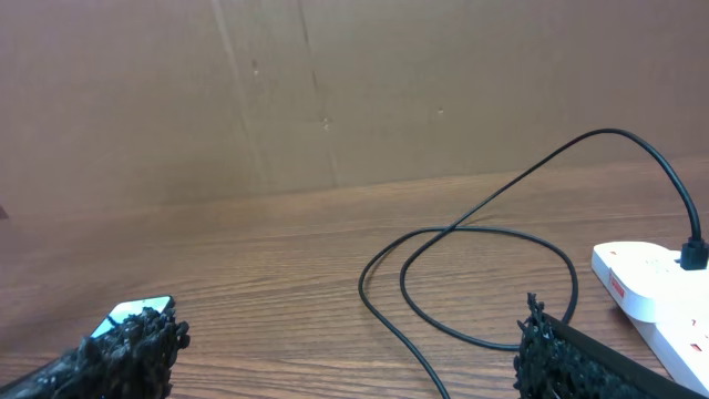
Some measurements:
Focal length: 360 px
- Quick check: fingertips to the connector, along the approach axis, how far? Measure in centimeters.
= 14.1
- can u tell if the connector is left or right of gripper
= right
